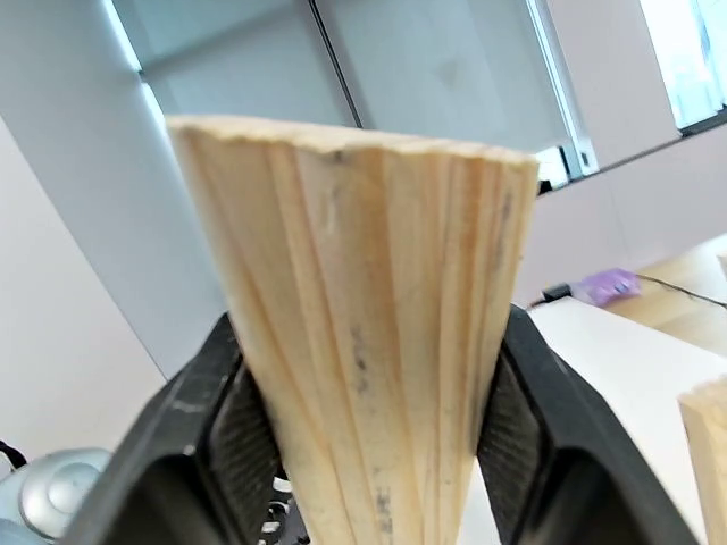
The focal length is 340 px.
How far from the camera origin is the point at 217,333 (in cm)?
6.7

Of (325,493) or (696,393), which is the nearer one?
(325,493)

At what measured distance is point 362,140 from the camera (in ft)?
0.15

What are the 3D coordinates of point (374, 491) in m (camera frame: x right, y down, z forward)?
(0.000, 0.043, 0.072)

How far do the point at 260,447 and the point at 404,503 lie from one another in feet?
0.11

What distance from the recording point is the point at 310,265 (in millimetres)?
52

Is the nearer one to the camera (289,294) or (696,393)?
(289,294)

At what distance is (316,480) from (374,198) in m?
0.06

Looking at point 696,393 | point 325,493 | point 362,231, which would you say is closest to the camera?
point 362,231

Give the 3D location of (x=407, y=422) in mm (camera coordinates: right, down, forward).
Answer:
(6, 26, 64)

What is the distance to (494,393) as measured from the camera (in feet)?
0.22

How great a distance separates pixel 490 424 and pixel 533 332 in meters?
0.02

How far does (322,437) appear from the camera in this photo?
0.07 meters

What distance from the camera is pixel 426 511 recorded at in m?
0.08

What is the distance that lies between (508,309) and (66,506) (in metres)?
0.34

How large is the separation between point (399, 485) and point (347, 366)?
0.03 metres

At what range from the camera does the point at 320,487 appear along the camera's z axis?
0.07 m

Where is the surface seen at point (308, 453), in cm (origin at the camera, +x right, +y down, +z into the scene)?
(-1.3, 3.4, 6.8)

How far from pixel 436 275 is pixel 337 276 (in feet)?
0.05

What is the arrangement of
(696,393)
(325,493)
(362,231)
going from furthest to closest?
(696,393) → (325,493) → (362,231)

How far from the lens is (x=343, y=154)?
46 millimetres

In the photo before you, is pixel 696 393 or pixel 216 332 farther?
pixel 696 393

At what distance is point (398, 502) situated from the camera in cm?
7.3
